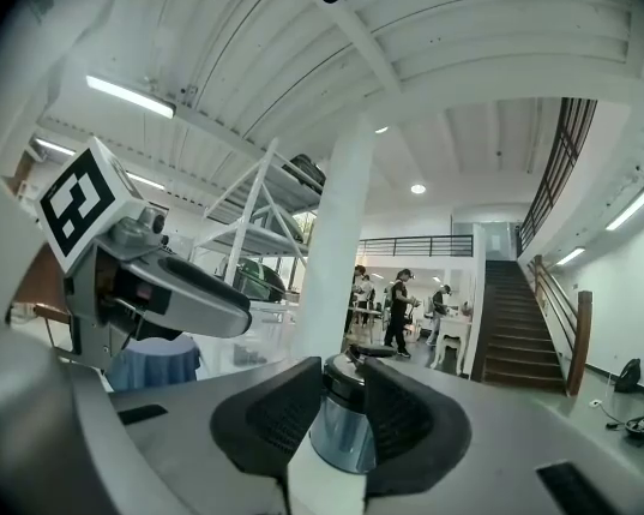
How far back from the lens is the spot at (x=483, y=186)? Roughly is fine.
496 cm

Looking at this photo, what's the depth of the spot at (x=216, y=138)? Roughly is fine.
198 cm

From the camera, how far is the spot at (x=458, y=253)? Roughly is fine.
543 cm

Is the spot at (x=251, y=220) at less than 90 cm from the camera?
no

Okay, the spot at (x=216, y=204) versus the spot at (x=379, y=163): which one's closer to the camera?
the spot at (x=216, y=204)

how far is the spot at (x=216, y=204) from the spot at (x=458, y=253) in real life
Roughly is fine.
701 cm

